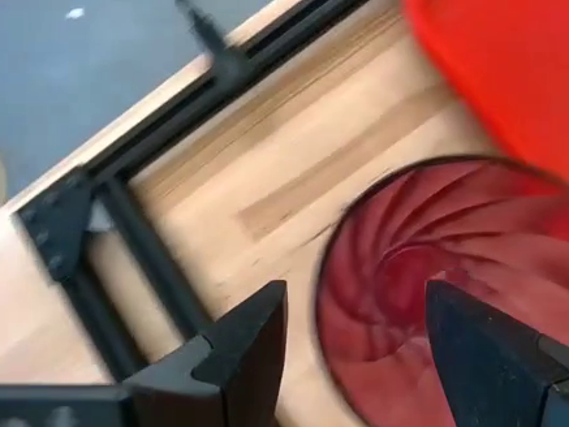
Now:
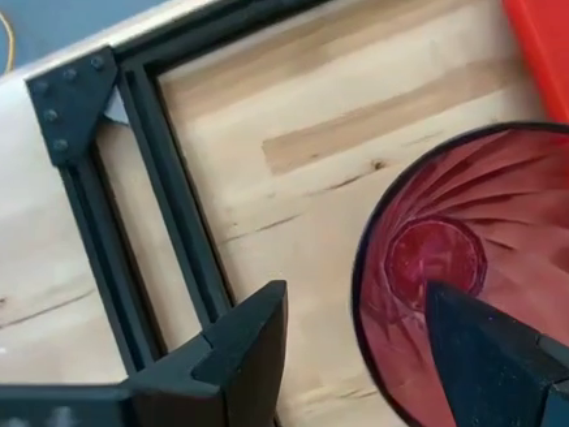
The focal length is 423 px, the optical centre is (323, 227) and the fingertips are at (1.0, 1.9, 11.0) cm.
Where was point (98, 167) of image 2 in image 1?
[93, 275]
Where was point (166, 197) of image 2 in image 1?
[159, 288]
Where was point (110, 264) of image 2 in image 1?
[121, 362]
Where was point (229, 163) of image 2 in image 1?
[210, 242]
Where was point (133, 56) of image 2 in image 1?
[105, 168]
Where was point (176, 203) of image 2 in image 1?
[170, 291]
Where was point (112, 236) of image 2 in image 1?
[118, 335]
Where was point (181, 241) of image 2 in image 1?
[182, 325]
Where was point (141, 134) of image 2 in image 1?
[126, 235]
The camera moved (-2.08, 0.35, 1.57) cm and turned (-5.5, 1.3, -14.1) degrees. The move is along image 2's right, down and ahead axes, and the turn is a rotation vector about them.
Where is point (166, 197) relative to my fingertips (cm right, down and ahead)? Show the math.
Same point in image 1: (159, 288)
Lens distortion: small
Without the rotation = (159, 288) rotated by (5.5, -1.3, 14.1) degrees = (144, 205)
Disparity in x = 144 − 166 = -22 px
Pixels from centre = 144 − 323 = -179 px
Depth = (focal length × move right − pixels from centre × move ahead) / disparity = (423 × (-2.08) − (-179) × 1.57) / (-22) = (-879.84 − (-281.03)) / (-22) = -598.81 / (-22) = 27.2 cm
Right of the camera = (x − centre x) × depth / focal length = (166 − 323) × 27.2 / 423 = -10.1 cm
Down from the camera = (y − centre y) × depth / focal length = (197 − 227) × 27.2 / 423 = -1.9 cm
From the fingertips = (right, down, depth) − fingertips = (-10.1, -1.9, 27.2) − (1.0, 1.9, 11.0) = (-11.1, -3.8, 16.2) cm
Between the fingers? no
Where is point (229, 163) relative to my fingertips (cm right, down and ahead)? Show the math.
Same point in image 1: (210, 242)
Lens distortion: small
Without the rotation = (210, 242) rotated by (5.5, -1.3, 14.1) degrees = (204, 172)
Disparity in x = 204 − 229 = -25 px
Pixels from centre = 204 − 323 = -119 px
Depth = (focal length × move right − pixels from centre × move ahead) / disparity = (423 × (-2.08) − (-119) × 1.57) / (-25) = (-879.84 − (-186.83)) / (-25) = -693.01 / (-25) = 27.7 cm
Right of the camera = (x − centre x) × depth / focal length = (229 − 323) × 27.7 / 423 = -6.2 cm
Down from the camera = (y − centre y) × depth / focal length = (163 − 227) × 27.7 / 423 = -4.2 cm
From the fingertips = (right, down, depth) − fingertips = (-6.2, -4.2, 27.7) − (1.0, 1.9, 11.0) = (-7.2, -6.1, 16.7) cm
Between the fingers? no
